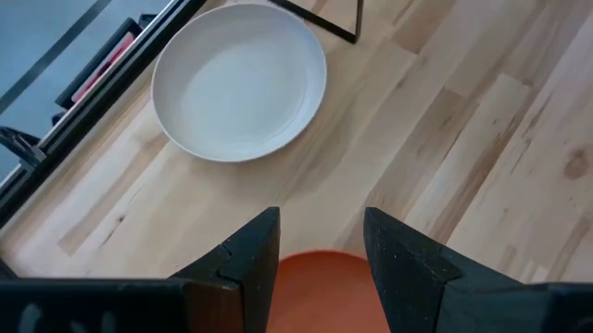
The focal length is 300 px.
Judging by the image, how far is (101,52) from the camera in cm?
88.7

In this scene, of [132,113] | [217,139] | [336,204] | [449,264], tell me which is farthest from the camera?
[132,113]

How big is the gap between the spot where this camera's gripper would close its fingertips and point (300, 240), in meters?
0.208

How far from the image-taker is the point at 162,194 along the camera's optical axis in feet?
1.109

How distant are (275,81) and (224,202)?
15.4 centimetres

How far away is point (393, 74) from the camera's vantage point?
350mm

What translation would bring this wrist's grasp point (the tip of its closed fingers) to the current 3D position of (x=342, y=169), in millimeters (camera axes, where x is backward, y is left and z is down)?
(-216, -37, -18)

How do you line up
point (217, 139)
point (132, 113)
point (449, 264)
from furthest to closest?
point (132, 113)
point (217, 139)
point (449, 264)

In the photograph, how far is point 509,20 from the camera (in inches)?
13.92

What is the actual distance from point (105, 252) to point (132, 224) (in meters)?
0.041

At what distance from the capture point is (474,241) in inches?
11.54

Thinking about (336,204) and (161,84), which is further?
(161,84)

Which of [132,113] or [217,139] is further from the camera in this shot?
[132,113]

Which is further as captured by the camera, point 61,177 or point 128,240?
point 61,177

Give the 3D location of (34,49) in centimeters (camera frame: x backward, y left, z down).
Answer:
(-155.4, 138.0, -62.6)

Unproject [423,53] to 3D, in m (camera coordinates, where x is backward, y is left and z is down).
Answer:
(-0.353, -0.149, -0.137)

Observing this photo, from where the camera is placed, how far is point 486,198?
0.993 feet

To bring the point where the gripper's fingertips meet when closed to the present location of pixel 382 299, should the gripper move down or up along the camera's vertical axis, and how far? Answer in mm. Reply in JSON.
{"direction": "down", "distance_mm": 20}

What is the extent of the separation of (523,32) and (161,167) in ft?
1.482

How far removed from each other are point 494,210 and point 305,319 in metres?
0.217

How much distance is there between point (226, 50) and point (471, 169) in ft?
1.042

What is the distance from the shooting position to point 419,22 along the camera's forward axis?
1.198 ft

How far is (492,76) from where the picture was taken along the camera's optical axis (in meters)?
0.337

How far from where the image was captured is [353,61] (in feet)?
1.180

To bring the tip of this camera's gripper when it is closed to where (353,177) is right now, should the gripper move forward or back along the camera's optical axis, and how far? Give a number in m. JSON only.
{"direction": "forward", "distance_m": 0.213}

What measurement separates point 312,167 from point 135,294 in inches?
11.71

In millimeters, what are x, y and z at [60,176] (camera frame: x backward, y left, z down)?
(-357, 286, 9)
